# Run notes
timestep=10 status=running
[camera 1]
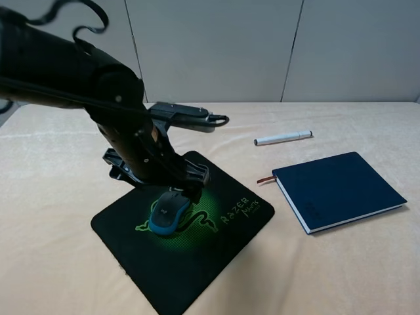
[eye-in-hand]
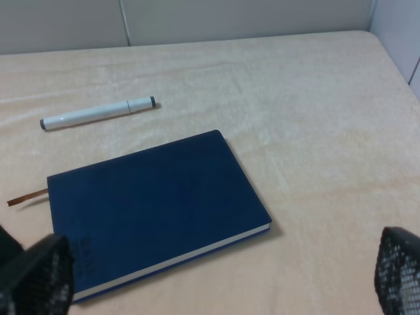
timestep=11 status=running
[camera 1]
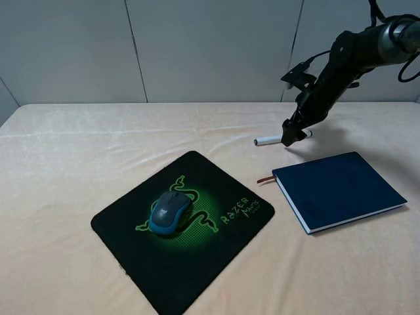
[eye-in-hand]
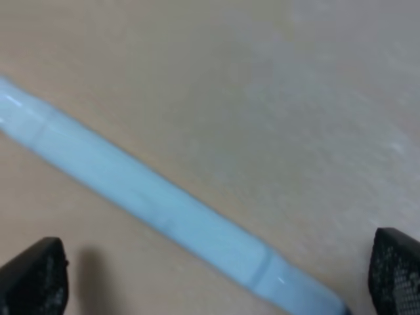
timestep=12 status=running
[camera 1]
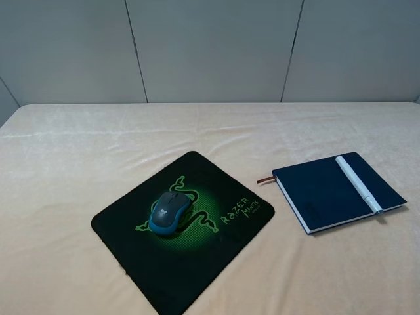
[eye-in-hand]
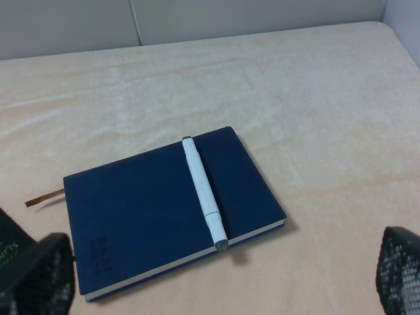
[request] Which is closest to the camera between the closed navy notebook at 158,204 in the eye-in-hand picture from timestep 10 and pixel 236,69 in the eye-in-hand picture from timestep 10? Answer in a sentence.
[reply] Depth-wise, of the closed navy notebook at 158,204 in the eye-in-hand picture from timestep 10 and pixel 236,69 in the eye-in-hand picture from timestep 10, the nearer is the closed navy notebook at 158,204 in the eye-in-hand picture from timestep 10.
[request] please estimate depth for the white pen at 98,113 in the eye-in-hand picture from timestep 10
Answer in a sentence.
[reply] The z-distance from the camera to the white pen at 98,113 in the eye-in-hand picture from timestep 10 is 524 millimetres.
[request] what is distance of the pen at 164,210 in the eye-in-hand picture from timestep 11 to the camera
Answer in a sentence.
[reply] The pen at 164,210 in the eye-in-hand picture from timestep 11 has a depth from the camera of 127 millimetres.
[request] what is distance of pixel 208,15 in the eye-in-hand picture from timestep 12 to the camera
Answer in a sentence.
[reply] The z-distance from the camera to pixel 208,15 in the eye-in-hand picture from timestep 12 is 621 millimetres.
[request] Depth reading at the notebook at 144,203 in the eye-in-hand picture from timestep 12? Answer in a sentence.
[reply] In camera coordinates, the notebook at 144,203 in the eye-in-hand picture from timestep 12 has a depth of 425 millimetres.
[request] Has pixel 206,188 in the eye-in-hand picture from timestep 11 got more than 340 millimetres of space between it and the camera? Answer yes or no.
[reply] no
